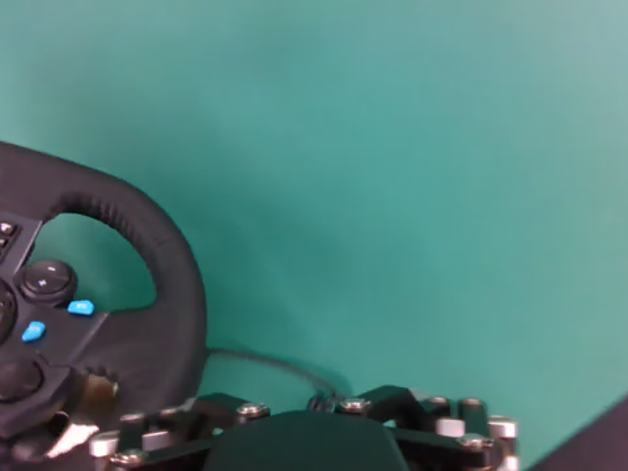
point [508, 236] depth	0.498 m
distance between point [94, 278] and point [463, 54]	0.359 m
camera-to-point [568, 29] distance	0.502 m
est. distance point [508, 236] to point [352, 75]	0.187 m
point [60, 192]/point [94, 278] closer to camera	point [60, 192]
